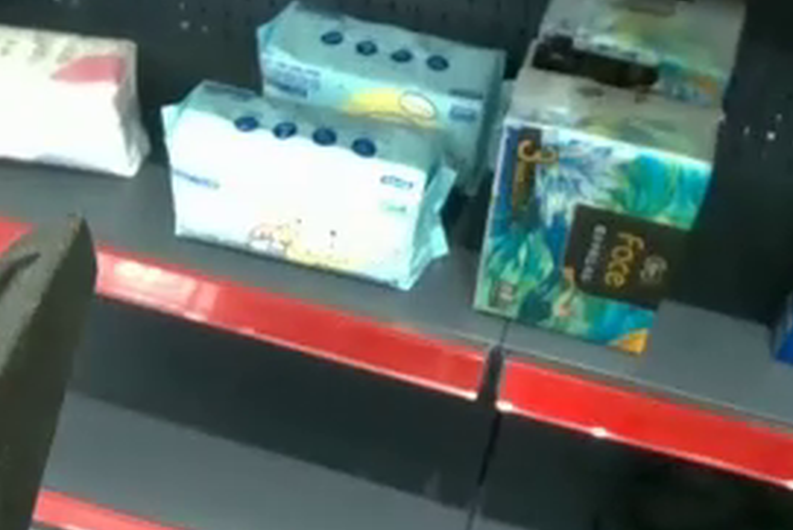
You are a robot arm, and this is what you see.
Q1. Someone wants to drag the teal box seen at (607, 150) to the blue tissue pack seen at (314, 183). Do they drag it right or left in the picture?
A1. left

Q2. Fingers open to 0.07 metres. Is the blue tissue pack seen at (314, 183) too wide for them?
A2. yes

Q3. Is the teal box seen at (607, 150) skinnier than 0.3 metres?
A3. yes

